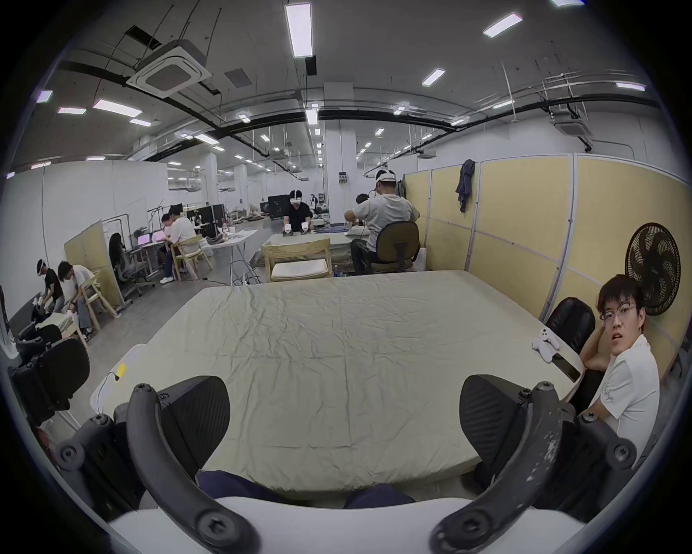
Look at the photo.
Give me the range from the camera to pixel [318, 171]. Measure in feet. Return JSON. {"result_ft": 22.8}
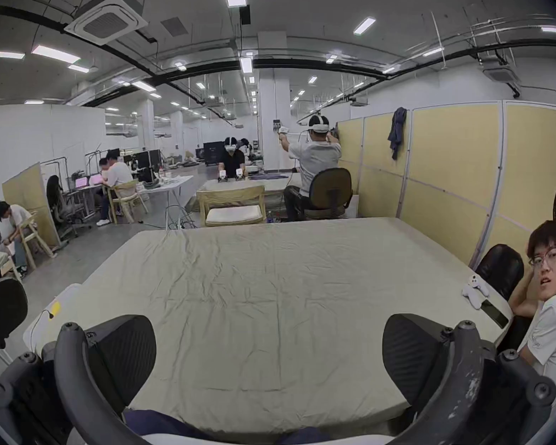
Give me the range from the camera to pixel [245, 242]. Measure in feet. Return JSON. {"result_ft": 3.6}
